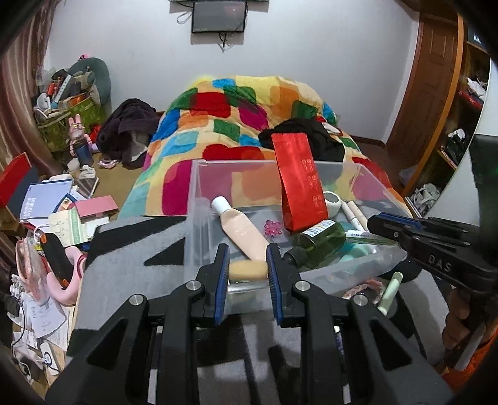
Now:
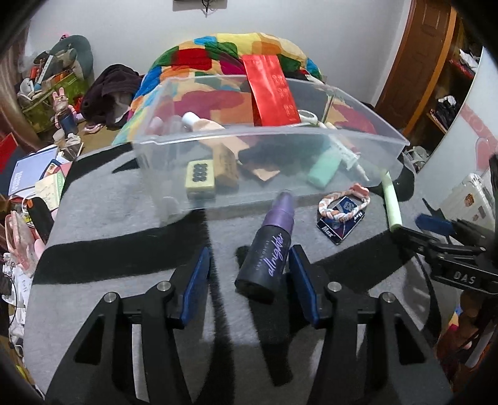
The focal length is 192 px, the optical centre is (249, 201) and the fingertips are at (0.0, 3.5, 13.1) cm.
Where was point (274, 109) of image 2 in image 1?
[304, 203]
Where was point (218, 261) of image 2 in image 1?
[253, 360]
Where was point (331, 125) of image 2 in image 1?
[353, 204]
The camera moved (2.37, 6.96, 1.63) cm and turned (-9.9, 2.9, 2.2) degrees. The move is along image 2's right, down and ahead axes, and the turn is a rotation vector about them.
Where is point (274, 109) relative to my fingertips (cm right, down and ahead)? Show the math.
Match in image 1: (304, 203)
Lens distortion: too large to triangulate
Depth ~ 20.7 cm
Right of the camera ~ 3.0 cm
Down from the camera ~ -10.8 cm
Offset = (right, down, depth) - fingertips = (3.0, -10.8, 20.7) - (0.0, 3.5, 13.1) = (3.0, -14.3, 7.6) cm
Between the fingers? no
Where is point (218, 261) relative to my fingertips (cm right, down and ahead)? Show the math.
Match in image 1: (253, 360)
Lens distortion: too large to triangulate
Depth ~ 12.8 cm
Right of the camera ~ -2.1 cm
Down from the camera ~ 4.2 cm
Offset = (right, down, depth) - fingertips = (-2.1, 4.2, 12.8) - (0.0, 3.5, 13.1) = (-2.1, 0.7, -0.3) cm
Between the fingers? maybe
